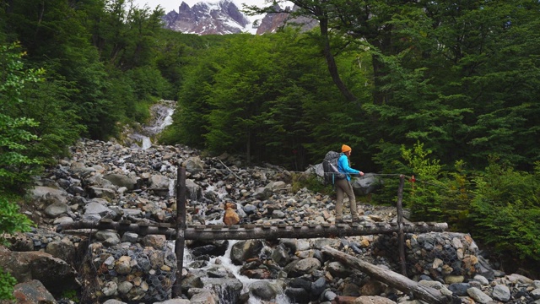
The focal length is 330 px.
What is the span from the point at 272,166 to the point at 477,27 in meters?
10.6

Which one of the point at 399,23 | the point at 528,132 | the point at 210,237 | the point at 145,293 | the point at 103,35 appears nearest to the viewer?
the point at 145,293

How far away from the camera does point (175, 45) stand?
56219 millimetres

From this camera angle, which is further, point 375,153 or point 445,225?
point 375,153

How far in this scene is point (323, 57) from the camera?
16781mm

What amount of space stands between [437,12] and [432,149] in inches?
242

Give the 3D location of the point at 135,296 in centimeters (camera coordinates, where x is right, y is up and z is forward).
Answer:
(-240, -258, 587)

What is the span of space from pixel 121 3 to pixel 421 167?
35.3 m

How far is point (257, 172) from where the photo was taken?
53.8 ft

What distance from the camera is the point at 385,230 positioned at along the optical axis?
7.95 m

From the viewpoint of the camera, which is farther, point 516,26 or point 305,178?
point 305,178

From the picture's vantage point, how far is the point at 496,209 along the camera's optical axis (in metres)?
7.84

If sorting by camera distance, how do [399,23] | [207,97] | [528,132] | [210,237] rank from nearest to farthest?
[210,237] < [528,132] < [399,23] < [207,97]

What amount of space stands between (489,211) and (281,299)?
17.5 ft

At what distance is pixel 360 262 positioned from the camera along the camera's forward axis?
24.6 feet

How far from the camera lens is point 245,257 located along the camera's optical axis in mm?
8992

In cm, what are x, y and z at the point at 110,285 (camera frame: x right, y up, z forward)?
(-280, -236, 581)

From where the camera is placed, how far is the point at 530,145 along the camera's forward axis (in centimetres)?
1012

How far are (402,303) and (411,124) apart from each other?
22.1ft

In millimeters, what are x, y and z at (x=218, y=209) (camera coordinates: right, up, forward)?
(-1943, -2168, 12555)

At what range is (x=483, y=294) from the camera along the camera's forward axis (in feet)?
21.7

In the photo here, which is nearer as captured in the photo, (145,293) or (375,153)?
(145,293)

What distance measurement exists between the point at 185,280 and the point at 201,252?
87.2 inches
